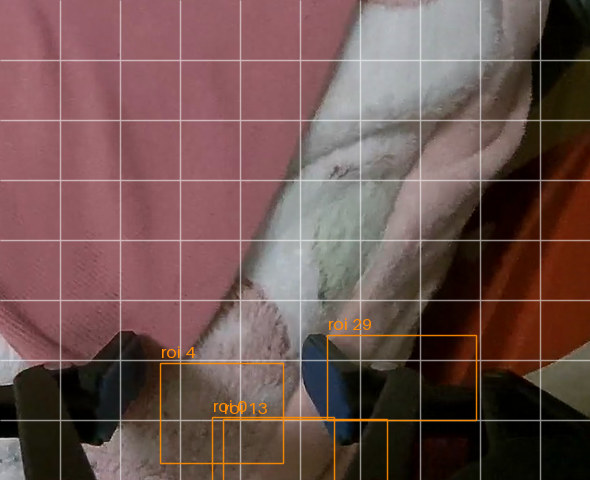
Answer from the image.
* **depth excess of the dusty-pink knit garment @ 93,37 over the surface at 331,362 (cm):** 5.9
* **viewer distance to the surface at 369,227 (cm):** 17.5
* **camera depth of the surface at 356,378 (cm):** 10.7
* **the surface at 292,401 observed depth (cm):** 16.0
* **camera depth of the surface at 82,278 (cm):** 15.2
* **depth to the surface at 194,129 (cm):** 16.8
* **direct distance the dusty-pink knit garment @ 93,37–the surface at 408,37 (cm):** 12.0
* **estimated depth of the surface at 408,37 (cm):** 18.2
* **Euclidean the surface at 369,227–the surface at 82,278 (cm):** 9.6
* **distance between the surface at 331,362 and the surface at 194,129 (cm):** 9.2
